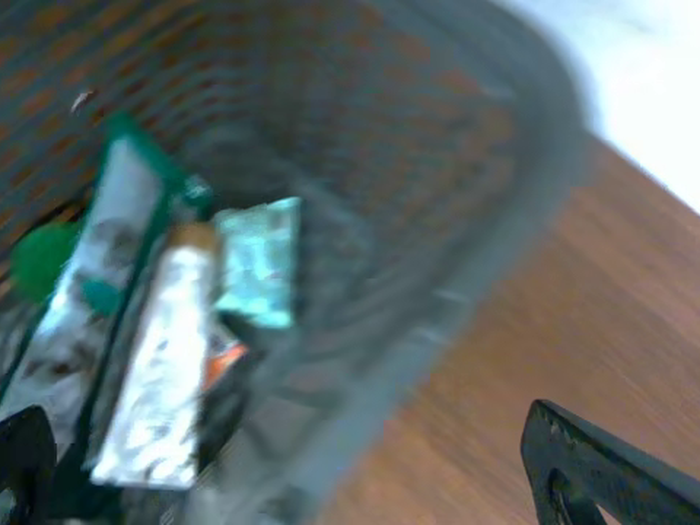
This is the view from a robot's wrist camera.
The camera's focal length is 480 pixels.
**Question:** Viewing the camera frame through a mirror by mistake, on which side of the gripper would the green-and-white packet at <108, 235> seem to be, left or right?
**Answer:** Right.

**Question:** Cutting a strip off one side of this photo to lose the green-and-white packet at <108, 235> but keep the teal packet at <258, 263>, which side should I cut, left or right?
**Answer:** Left.

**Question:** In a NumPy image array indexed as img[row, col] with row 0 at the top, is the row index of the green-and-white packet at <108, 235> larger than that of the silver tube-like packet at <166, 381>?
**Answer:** No.

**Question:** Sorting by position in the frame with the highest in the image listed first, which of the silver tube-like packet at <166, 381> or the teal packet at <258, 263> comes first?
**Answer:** The teal packet.

